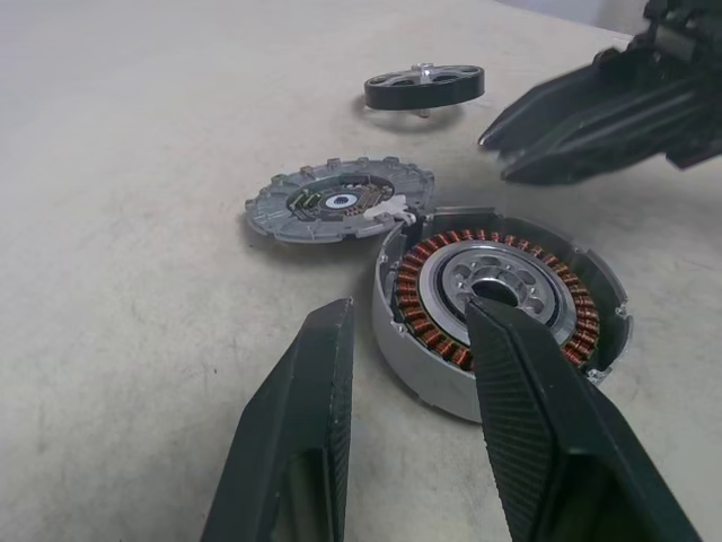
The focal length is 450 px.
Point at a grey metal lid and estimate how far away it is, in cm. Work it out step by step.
Position in the image: (317, 203)
Opposite edges: (246, 214), (434, 184)
Size in pixels = √((434 − 246)² + (214 − 184)²) = 190 px
True size ≈ 7.3 cm
Depth = focal length × true size / size in pixels = 450 × 7.3 / 190 = 17.3 cm
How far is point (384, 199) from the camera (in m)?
0.173
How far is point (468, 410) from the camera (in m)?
0.111
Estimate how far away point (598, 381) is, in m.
0.099
